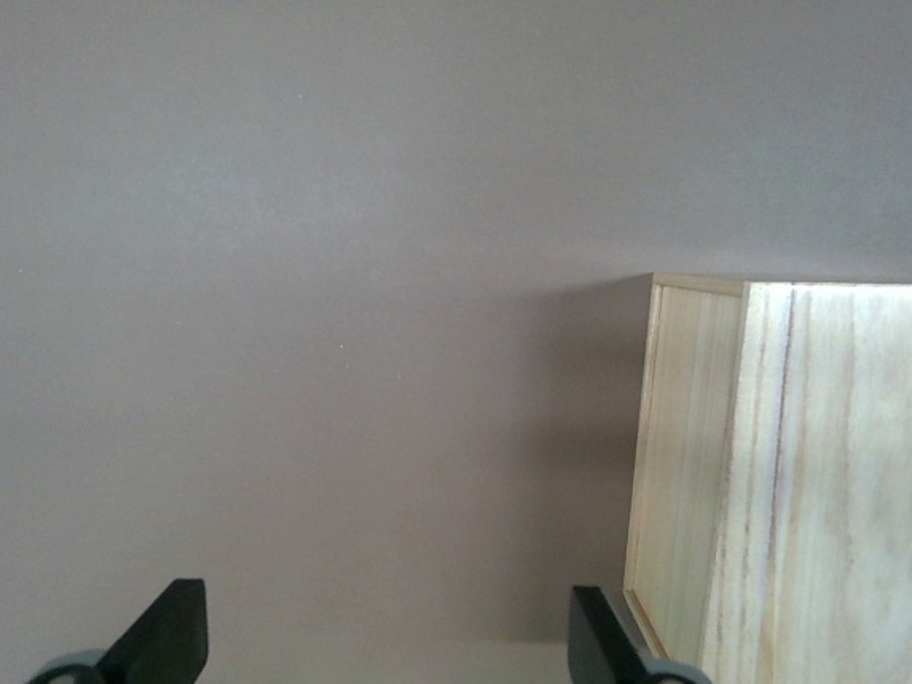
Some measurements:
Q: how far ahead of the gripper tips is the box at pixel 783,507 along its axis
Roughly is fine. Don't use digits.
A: Ten inches.
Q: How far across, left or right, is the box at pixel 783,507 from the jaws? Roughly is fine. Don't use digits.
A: Ten inches to the right.
